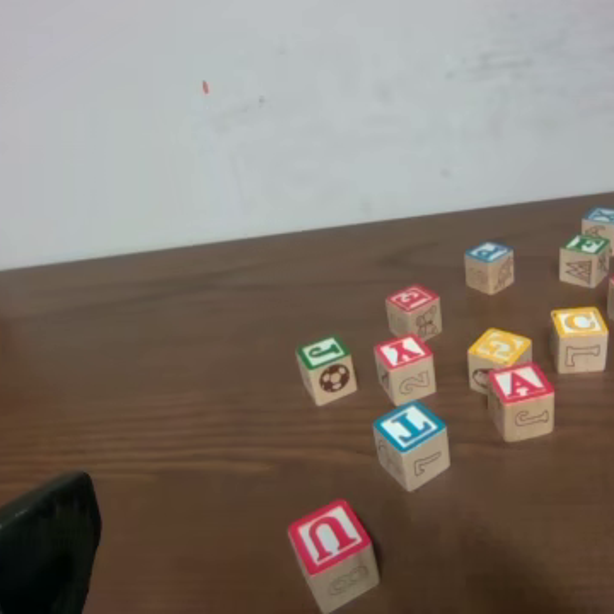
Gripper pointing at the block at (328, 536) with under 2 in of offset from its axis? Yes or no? No
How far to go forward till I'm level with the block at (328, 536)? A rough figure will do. 0.11 m
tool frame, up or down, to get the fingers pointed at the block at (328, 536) Down
